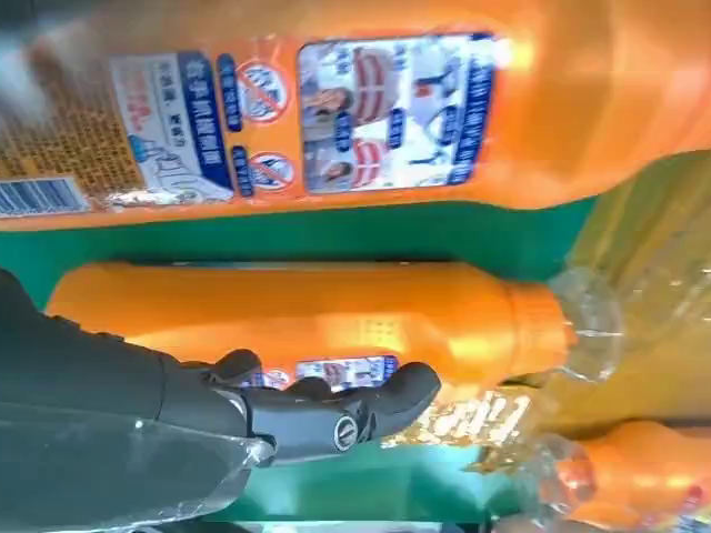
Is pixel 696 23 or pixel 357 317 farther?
pixel 357 317

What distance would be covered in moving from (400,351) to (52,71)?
184 millimetres

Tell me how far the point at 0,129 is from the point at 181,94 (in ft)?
0.17

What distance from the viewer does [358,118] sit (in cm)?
13.3

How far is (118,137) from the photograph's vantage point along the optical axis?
129 mm

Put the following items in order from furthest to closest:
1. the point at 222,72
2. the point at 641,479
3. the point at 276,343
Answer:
the point at 641,479
the point at 276,343
the point at 222,72

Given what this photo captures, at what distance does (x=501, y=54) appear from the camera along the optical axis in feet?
0.42

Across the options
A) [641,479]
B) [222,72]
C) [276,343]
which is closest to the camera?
[222,72]

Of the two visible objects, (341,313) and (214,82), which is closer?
(214,82)

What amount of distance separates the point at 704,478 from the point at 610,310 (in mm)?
247

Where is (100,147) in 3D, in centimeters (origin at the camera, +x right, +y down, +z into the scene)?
(-7.2, -3.4, 13.0)

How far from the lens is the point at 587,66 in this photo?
12.9cm

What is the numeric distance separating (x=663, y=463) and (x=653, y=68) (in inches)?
15.55

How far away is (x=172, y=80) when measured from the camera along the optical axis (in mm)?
121

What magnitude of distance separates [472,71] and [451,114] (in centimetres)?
1.2

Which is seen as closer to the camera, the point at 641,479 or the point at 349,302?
the point at 349,302

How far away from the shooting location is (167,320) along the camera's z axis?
0.23 m

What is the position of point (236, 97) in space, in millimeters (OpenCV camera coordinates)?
(-32, -45, 125)

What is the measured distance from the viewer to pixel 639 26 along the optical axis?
12.7 centimetres

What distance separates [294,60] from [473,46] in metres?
0.05

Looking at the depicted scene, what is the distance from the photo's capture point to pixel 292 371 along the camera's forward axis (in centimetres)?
23.9

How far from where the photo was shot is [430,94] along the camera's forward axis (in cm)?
13.2

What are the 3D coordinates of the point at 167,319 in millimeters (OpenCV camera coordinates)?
(-92, 26, 228)
